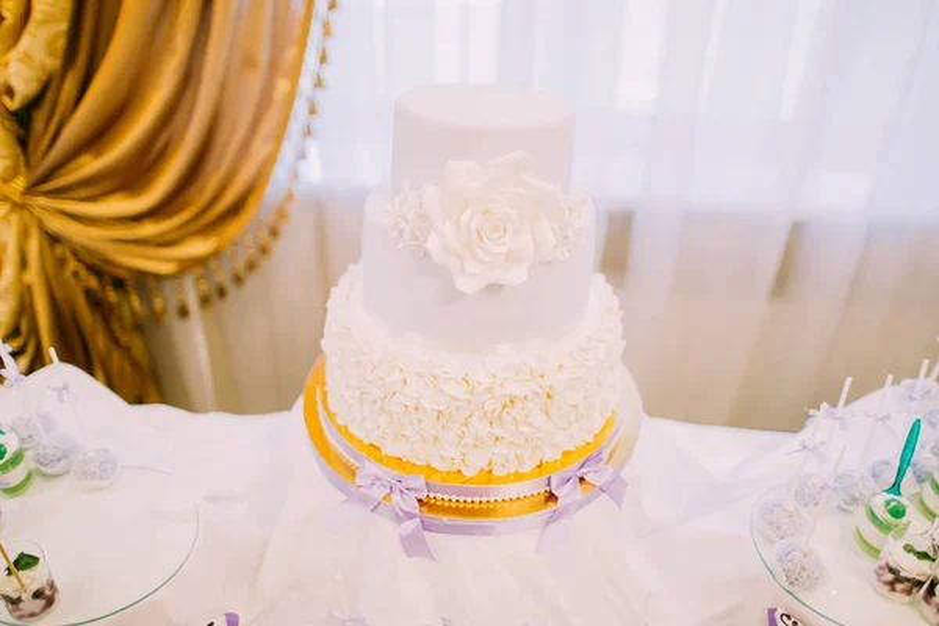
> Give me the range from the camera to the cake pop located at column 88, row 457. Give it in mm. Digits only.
807
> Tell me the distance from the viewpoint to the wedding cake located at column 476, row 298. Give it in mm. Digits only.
723
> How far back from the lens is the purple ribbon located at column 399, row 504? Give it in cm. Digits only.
74.5
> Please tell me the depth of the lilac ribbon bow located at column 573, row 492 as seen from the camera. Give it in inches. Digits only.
30.2
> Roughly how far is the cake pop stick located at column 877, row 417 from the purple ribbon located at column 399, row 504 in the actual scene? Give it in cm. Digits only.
43.1
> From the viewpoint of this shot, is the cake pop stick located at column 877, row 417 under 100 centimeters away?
Yep.
